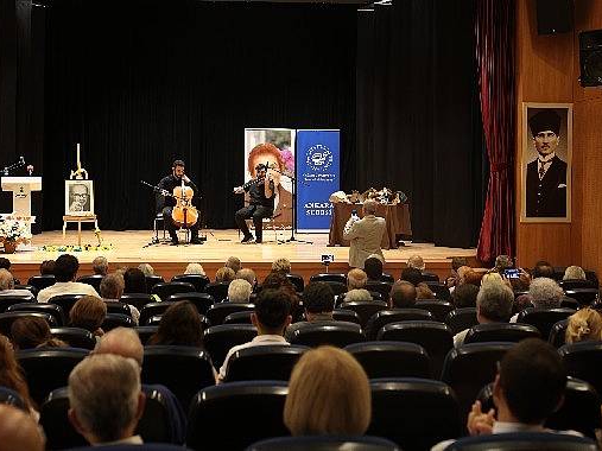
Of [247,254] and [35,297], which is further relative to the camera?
[247,254]

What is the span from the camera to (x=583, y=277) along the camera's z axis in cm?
957

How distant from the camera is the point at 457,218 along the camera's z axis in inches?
638

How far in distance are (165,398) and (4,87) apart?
14805 mm

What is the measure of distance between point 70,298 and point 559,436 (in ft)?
16.7

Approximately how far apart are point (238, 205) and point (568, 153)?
10.7 m

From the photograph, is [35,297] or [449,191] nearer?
[35,297]

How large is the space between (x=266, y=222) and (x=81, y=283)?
440 inches

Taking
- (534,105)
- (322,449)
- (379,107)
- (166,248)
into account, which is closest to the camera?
(322,449)

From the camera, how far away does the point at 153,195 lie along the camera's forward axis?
2230cm

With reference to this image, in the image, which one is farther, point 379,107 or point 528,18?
point 379,107

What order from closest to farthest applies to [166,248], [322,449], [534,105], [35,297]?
[322,449] → [35,297] → [534,105] → [166,248]

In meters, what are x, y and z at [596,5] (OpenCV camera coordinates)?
(3.75, -2.79, 12.23)

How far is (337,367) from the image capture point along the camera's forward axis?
267 cm

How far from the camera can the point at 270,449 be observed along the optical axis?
2404 mm

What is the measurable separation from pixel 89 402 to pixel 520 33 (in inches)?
440

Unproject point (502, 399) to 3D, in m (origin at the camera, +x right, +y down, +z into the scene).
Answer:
(0.61, 0.53, 2.91)

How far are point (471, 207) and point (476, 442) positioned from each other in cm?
1400

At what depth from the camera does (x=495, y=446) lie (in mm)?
2466

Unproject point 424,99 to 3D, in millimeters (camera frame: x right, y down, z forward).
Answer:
(2285, -2340, 17805)

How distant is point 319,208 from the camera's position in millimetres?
19880

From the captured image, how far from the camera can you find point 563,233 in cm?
1297

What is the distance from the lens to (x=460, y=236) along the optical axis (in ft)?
52.9
